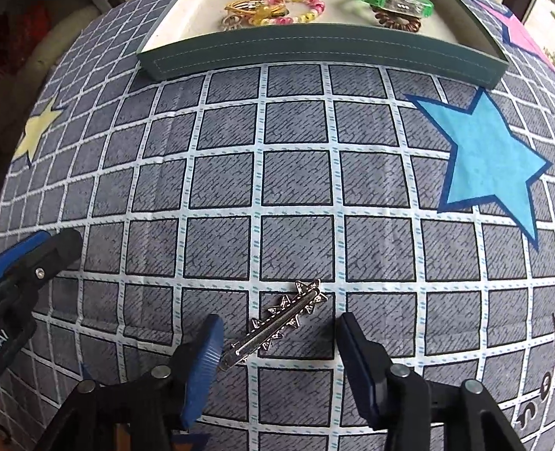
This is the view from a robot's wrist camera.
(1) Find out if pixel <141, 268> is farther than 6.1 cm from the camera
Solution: Yep
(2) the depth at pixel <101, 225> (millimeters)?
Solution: Looks like 154 mm.
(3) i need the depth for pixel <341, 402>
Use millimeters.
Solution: Roughly 107 mm.
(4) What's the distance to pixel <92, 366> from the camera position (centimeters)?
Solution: Roughly 12.8 cm.
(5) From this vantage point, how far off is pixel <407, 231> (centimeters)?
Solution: Around 12.7 cm.
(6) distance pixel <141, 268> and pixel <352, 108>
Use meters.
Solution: Straight line: 0.161 m.
